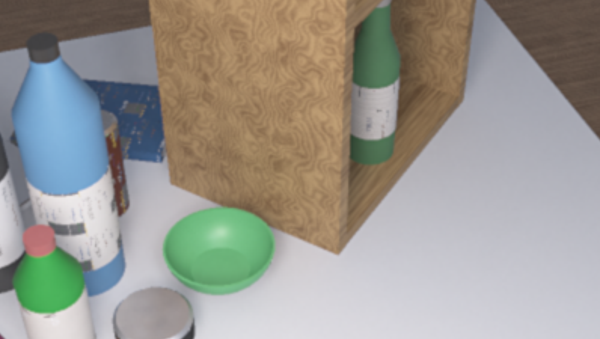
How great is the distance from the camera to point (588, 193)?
1263 mm

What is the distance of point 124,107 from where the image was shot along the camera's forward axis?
136.9cm

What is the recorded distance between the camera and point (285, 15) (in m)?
1.014

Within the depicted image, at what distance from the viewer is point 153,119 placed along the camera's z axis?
4.427 feet

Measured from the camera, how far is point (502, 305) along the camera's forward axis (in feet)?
3.706

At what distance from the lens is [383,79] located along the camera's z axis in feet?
3.916

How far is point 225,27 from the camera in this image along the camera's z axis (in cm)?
106.7

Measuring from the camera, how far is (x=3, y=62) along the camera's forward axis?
147.9cm
